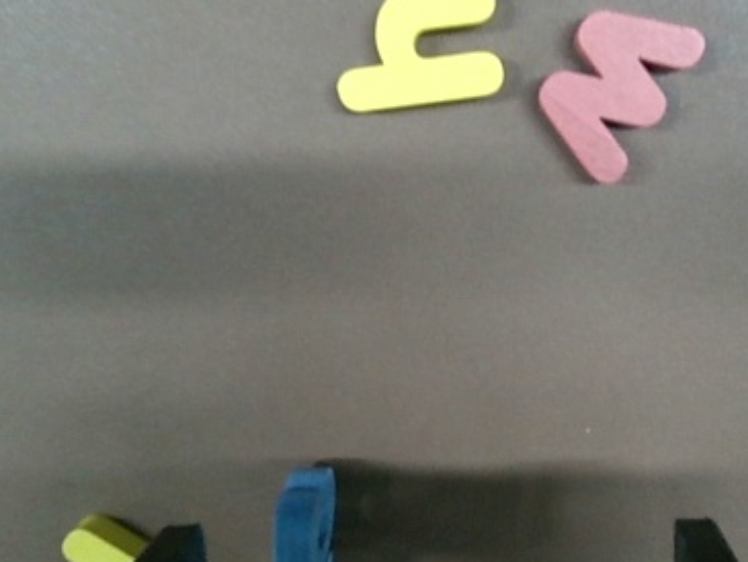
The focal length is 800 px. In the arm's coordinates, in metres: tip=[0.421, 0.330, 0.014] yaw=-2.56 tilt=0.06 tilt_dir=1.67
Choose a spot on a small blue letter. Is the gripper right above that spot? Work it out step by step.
Small blue letter: at (302, 540)
Where the gripper would land: (449, 486)
Gap right in the image ~ -0.029 m
Gap up in the image ~ -0.002 m
Image right, in the arm's axes = (cos(yaw), sin(yaw)) = (cos(-2.56), sin(-2.56)) = (-0.836, -0.549)
Image up, in the arm's axes = (-sin(yaw), cos(yaw)) = (0.549, -0.836)
Move = gap right * image right + gap up * image up = -0.029 * (-0.836, -0.549) + (-0.002) * (0.549, -0.836) = (0.023, 0.018) m
New position = tip + move = (0.421, 0.330) + (0.023, 0.018) = (0.444, 0.348) m
Distance to move = sqrt(0.023**2 + 0.018**2) = 0.029 m
Lined up (within 0.02 m)? 0.029 >= 0.02, so no
